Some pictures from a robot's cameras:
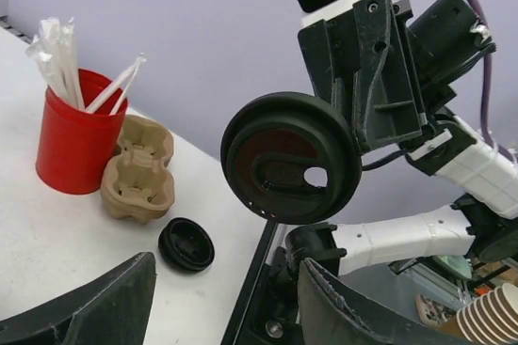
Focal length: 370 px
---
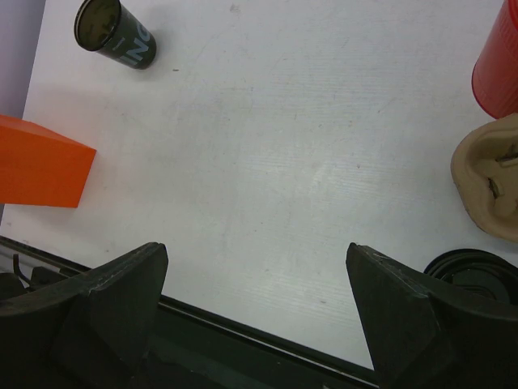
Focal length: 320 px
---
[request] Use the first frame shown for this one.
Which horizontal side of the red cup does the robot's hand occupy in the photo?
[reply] right
